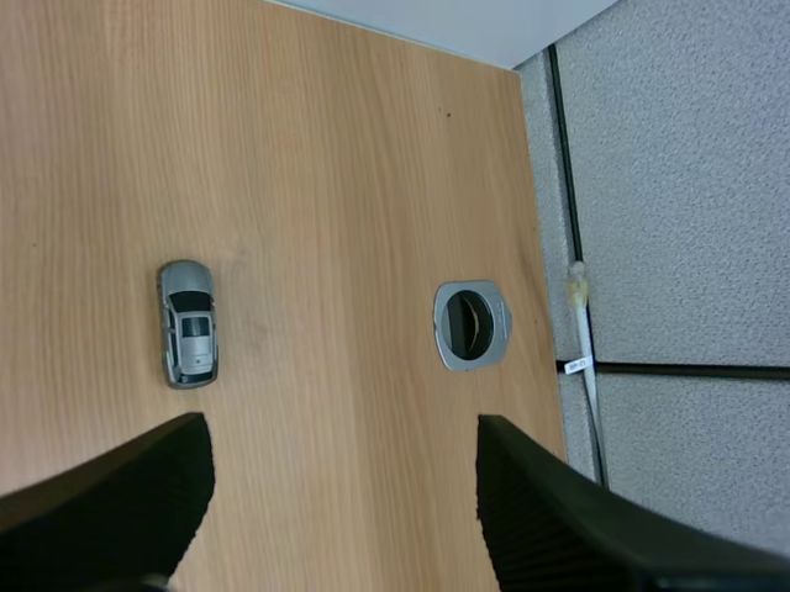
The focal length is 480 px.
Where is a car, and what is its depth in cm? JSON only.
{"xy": [190, 357], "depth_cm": 24.3}
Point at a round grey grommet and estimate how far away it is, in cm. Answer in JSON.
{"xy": [473, 321], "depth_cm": 38.4}
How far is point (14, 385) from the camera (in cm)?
21.9
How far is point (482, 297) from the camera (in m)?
0.39
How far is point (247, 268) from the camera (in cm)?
28.5
